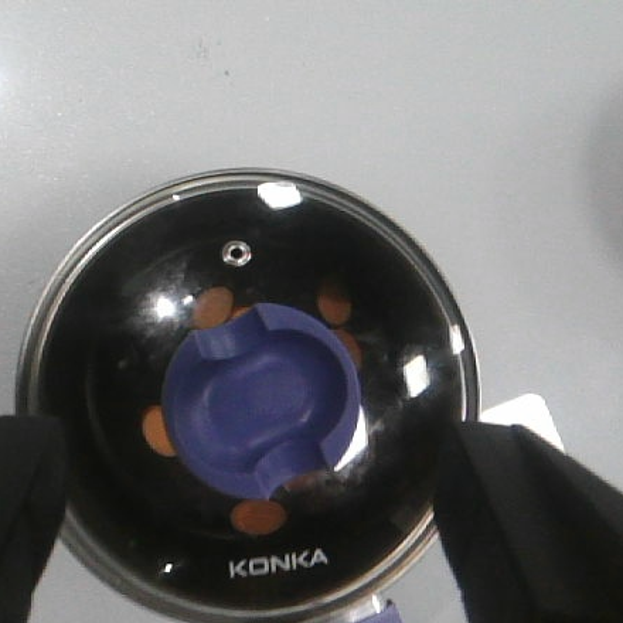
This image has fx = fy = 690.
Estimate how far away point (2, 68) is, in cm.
35.0
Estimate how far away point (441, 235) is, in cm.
36.1
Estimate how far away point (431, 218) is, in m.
0.36
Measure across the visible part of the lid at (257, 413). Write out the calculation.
Actual span: about 16.9 cm
Edge pixels: (177, 181), (327, 612)
Span in the image = sqrt((327 - 177)^2 + (612 - 181)^2) = 456 px
